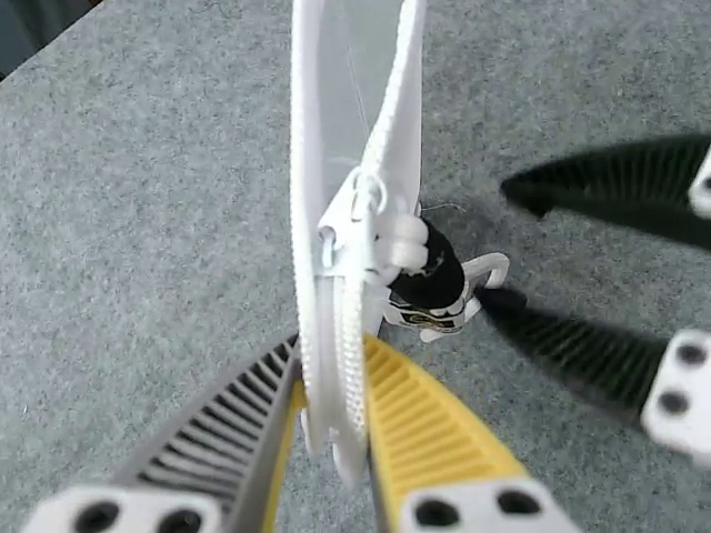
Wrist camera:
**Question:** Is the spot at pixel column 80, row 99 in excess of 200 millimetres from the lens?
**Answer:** Yes.

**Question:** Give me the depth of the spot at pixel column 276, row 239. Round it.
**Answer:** That's 33 centimetres.

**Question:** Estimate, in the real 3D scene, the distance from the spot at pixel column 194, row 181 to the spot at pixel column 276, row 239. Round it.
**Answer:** roughly 8 centimetres

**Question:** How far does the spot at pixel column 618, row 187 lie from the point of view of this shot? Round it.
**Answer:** Approximately 15 centimetres.

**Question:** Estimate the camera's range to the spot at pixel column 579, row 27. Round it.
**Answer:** Its depth is about 32 centimetres.

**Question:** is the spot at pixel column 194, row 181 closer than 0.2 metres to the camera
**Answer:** No.

